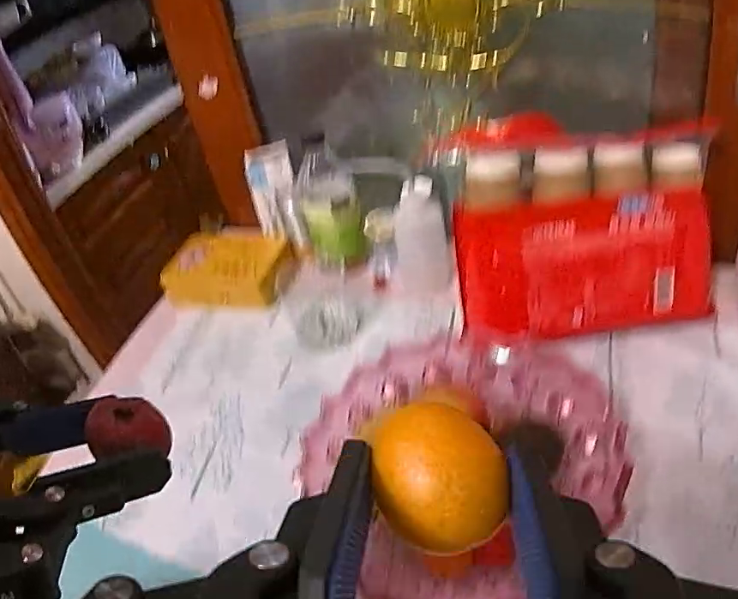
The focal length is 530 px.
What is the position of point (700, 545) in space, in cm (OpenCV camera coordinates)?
(27.9, 21.3, 34.7)

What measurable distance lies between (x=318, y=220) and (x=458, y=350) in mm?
264

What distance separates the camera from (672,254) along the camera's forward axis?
477 millimetres

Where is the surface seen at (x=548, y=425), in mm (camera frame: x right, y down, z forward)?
(147, 104, 406)

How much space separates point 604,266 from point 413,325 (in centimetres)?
23.5

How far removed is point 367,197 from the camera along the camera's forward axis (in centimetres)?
69.9

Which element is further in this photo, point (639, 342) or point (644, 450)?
point (639, 342)

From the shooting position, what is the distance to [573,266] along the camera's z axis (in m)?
0.495

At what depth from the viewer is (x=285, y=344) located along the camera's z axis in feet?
2.106

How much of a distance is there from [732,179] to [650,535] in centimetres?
43.3

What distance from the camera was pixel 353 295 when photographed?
684 millimetres

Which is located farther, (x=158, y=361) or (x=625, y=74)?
(x=158, y=361)

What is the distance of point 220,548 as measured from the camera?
451 mm

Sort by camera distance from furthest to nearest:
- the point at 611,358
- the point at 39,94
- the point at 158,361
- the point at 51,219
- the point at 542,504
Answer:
the point at 39,94 → the point at 51,219 → the point at 158,361 → the point at 611,358 → the point at 542,504

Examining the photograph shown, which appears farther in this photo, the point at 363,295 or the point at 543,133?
the point at 363,295

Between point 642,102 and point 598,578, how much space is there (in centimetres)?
62.3

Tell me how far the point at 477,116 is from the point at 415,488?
60.2 cm

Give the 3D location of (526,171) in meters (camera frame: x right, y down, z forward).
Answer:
(0.153, -0.128, 0.491)

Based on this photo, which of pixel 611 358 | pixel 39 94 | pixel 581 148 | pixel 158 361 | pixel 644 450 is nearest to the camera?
pixel 644 450

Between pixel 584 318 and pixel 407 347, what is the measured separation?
0.619 ft

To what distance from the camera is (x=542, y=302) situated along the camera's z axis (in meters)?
0.514

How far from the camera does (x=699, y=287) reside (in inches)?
19.23

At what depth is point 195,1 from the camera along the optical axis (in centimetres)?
60.9
